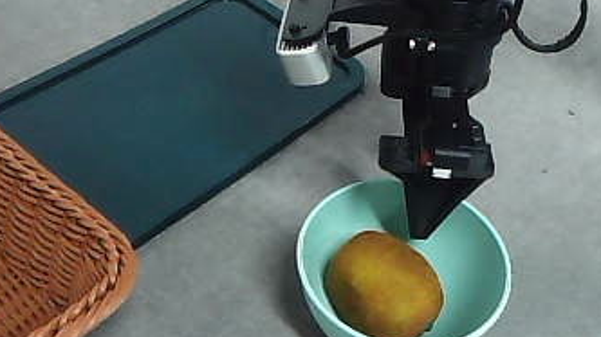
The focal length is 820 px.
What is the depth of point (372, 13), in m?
0.434
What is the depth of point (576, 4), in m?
0.751
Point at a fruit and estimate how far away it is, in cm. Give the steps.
Location: (381, 285)
Opposite edges: (338, 254), (430, 323)
Span in the image = sqrt((430 - 338)**2 + (323 - 254)**2) = 115 px
True span ~ 6.6 cm
Depth = focal length * true span / span in the image = 820 * 6.6 / 115 = 47.1 cm
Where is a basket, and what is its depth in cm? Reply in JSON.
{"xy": [4, 271], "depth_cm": 46.7}
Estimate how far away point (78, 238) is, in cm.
43.2
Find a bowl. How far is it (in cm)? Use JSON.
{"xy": [466, 253], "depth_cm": 48.9}
